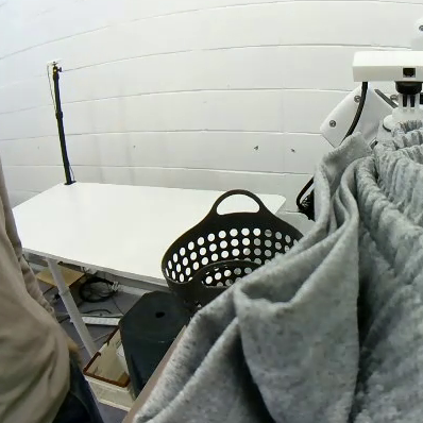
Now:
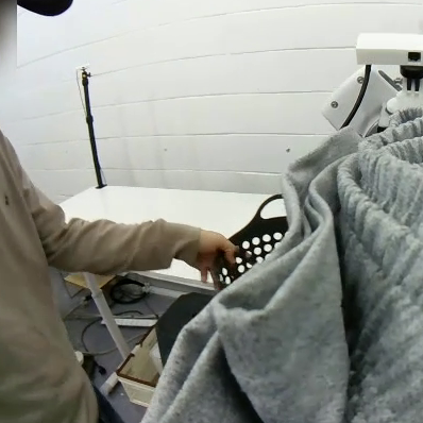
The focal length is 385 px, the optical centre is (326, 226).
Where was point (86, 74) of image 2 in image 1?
[57, 69]
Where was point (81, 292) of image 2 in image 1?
[50, 290]
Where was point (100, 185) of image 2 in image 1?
[69, 181]
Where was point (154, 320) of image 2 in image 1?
[119, 319]
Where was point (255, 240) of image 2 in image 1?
[210, 236]
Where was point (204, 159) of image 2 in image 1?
[172, 156]
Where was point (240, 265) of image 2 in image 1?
[195, 261]
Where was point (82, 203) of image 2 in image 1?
[51, 199]
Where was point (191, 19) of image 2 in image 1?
[163, 15]
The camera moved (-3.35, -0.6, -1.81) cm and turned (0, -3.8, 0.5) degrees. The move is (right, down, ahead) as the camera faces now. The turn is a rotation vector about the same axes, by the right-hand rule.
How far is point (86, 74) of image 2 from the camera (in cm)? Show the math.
Match in image 1: (57, 69)
Lens distortion: too large to triangulate
Estimated depth ≈ 141.3 cm
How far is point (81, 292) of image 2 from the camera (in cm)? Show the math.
Match in image 1: (50, 290)
Lens distortion: too large to triangulate
Estimated depth ≈ 236.0 cm
